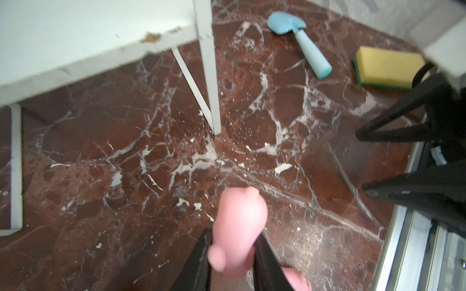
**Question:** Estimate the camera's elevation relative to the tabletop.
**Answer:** 0.237 metres.

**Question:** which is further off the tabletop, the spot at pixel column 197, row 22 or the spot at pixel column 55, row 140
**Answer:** The spot at pixel column 197, row 22.

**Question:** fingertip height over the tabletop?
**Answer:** 0.131 metres.

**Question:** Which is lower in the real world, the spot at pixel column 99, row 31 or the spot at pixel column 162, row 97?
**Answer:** The spot at pixel column 162, row 97.

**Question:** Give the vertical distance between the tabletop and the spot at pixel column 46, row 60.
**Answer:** 0.164 metres.

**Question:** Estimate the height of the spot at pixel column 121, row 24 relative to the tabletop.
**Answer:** 0.164 metres.

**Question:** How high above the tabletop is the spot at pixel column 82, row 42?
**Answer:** 0.164 metres.

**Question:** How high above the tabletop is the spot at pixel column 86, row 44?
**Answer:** 0.164 metres.

